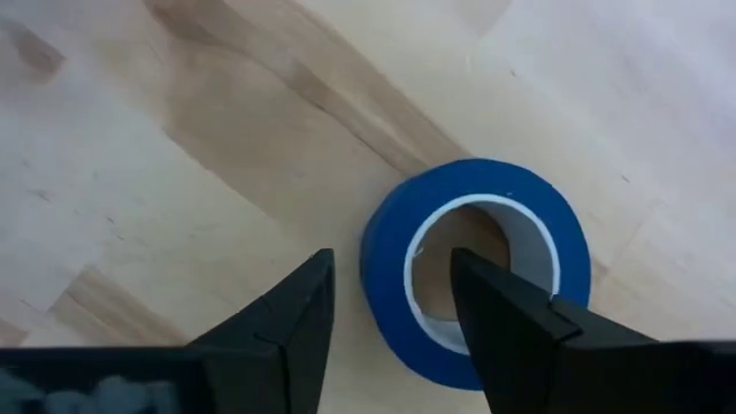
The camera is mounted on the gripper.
Q1. what depth is the blue tape roll at pixel column 533, row 193 at
Reply in plain English.
A1. Seen from the camera, the blue tape roll at pixel column 533, row 193 lies at a depth of 103 mm.

Q2. So how far is the blue tape roll at pixel column 533, row 193 from the point at column 266, row 186? Reply in plain English.
A2. Measured point to point, the blue tape roll at pixel column 533, row 193 and the point at column 266, row 186 are 81 mm apart.

Q3. Along the viewing direction, how far away is the point at column 116, row 281? Reply in plain English.
A3. Relative to the camera, the point at column 116, row 281 sits at a depth of 118 mm.

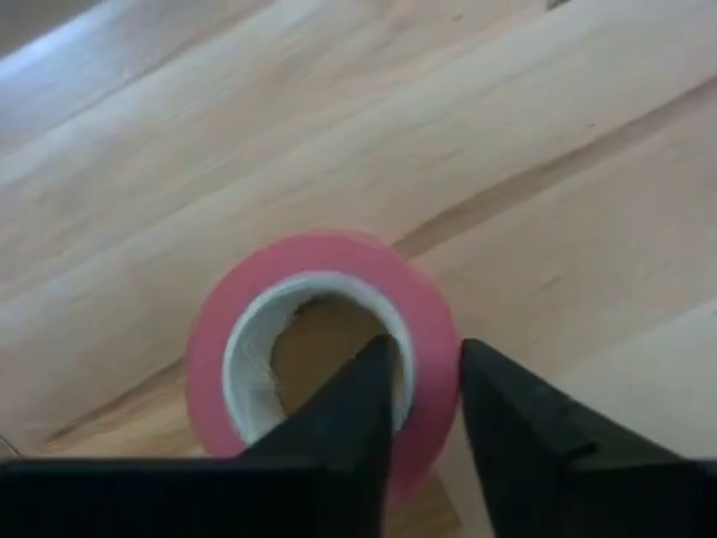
Q4. what depth is the point at column 589, row 135 at
Reply in plain English.
A4. Seen from the camera, the point at column 589, row 135 lies at a depth of 125 mm.

Q5. So how far is the point at column 408, row 292 from the pink tape roll at pixel column 323, row 344? Reply in plain English.
A5. Measured point to point, the point at column 408, row 292 and the pink tape roll at pixel column 323, row 344 are 35 mm apart.

Q6. Along the viewing direction, how far away is the point at column 433, row 50? Reply in plain English.
A6. Relative to the camera, the point at column 433, row 50 sits at a depth of 137 mm.

